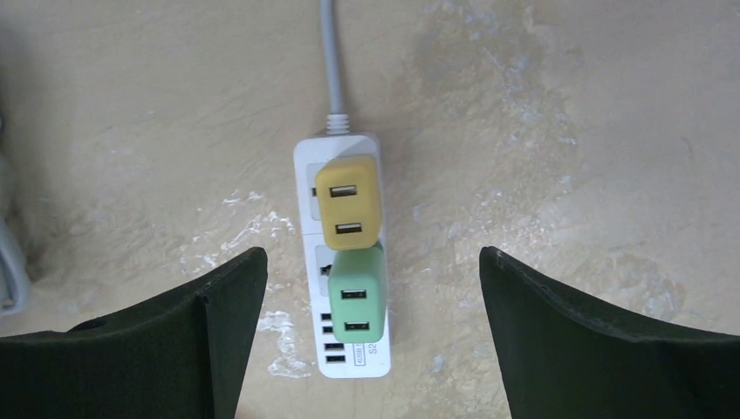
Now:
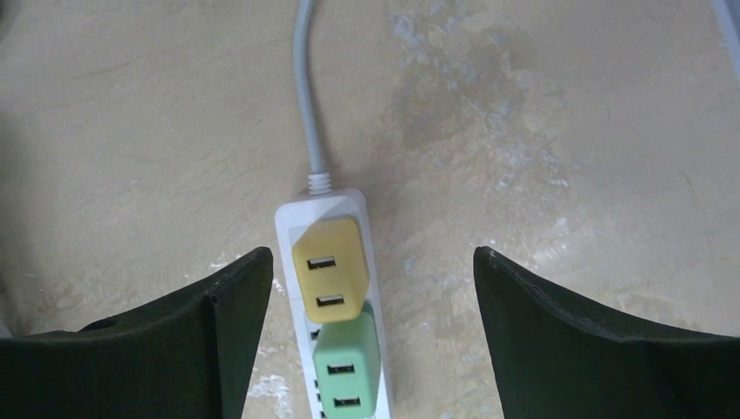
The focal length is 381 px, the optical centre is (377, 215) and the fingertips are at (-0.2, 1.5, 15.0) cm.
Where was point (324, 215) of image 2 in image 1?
[343, 153]
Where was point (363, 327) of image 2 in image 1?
[376, 258]
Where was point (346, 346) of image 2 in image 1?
[360, 273]
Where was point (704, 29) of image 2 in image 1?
out of view
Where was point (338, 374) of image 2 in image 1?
[350, 298]
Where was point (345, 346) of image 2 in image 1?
[359, 272]
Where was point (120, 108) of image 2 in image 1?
[141, 35]
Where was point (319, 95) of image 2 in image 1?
[343, 36]
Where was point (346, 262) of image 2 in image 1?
[366, 192]
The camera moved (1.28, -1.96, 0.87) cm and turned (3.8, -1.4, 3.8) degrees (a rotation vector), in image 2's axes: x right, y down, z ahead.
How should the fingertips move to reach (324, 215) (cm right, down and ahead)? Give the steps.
Same point in image 1: (343, 153)
Lens distortion: small
Without the rotation = (343, 153) rotated by (-3.8, 1.4, -3.8) degrees = (349, 181)
Disparity in y = 181 - 215 = -34 px
Pixels from centre = 181 - 215 = -34 px
Depth = (focal length * move down - pixels from centre * move ahead) / disparity = (381 * (-1.96) - (-34) * 0.87) / (-34) = (-746.76 - (-29.58)) / (-34) = -717.18 / (-34) = 21.1 cm
Right of the camera = (x - centre x) * depth / focal length = (324 - 377) * 21.1 / 381 = -2.9 cm
Down from the camera = (y - centre y) * depth / focal length = (215 - 215) * 21.1 / 381 = 0.0 cm
From the fingertips = (right, down, depth) - fingertips = (-2.9, 0.0, 21.1) - (-0.2, 1.5, 15.0) = (-2.7, -1.5, 6.1) cm
Would closing now pinch that exact spot? no
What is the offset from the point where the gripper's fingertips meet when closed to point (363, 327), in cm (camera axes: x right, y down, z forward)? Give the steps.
Same point in image 1: (376, 258)
Lens distortion: small
Without the rotation = (376, 258) rotated by (-3.8, 1.4, -3.8) degrees = (389, 283)
Disparity in y = 283 - 327 = -44 px
Pixels from centre = 283 - 215 = 68 px
Depth = (focal length * move down - pixels from centre * move ahead) / disparity = (381 * (-1.96) - 68 * 0.87) / (-44) = (-746.76 - 59.16) / (-44) = -805.92 / (-44) = 18.3 cm
Right of the camera = (x - centre x) * depth / focal length = (363 - 377) * 18.3 / 381 = -0.7 cm
Down from the camera = (y - centre y) * depth / focal length = (327 - 215) * 18.3 / 381 = 5.4 cm
From the fingertips = (right, down, depth) - fingertips = (-0.7, 5.4, 18.3) - (-0.2, 1.5, 15.0) = (-0.5, 3.9, 3.3) cm
Would closing now pinch that exact spot? no
